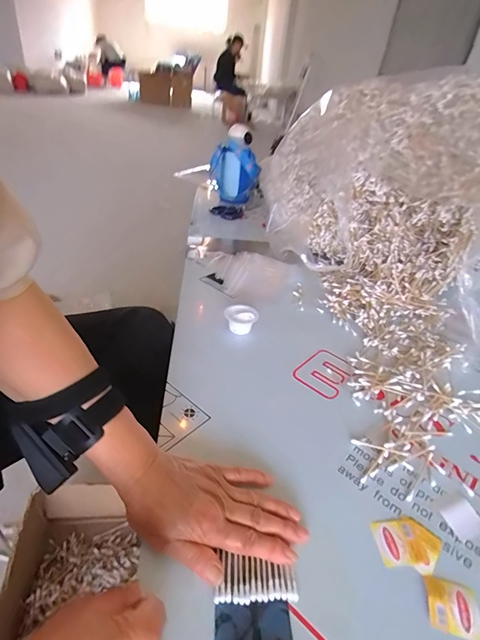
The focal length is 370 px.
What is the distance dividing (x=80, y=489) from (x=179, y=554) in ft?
1.499

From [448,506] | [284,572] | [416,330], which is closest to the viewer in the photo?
[284,572]

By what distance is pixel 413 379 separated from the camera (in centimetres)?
52.5

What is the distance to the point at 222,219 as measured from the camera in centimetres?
102.5

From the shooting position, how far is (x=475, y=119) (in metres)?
0.652

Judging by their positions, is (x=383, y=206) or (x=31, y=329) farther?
(x=383, y=206)

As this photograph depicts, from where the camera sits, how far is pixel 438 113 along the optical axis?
2.293ft

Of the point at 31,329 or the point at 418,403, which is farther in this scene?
the point at 418,403

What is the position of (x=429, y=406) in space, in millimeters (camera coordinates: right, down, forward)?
(253, 116, 495)

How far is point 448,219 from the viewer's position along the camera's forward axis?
0.678m

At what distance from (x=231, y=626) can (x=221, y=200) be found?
1042 mm

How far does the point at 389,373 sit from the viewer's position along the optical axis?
539 mm

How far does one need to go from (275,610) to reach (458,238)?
62.6cm

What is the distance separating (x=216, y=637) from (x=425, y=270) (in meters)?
0.643

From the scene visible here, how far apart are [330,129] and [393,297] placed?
1.264 feet

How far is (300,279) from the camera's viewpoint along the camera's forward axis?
2.432ft

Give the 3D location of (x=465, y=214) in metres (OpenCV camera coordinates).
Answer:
(0.388, -0.181, 0.636)

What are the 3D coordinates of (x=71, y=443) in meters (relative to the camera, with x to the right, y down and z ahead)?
(-0.147, 0.108, 0.322)

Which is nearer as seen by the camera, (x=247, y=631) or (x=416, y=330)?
(x=247, y=631)

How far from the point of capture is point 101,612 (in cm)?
22.9

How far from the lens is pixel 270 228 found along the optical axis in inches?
32.72

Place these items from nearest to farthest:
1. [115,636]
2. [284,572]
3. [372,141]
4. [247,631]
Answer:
[115,636] < [247,631] < [284,572] < [372,141]

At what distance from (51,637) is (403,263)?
73.5 cm
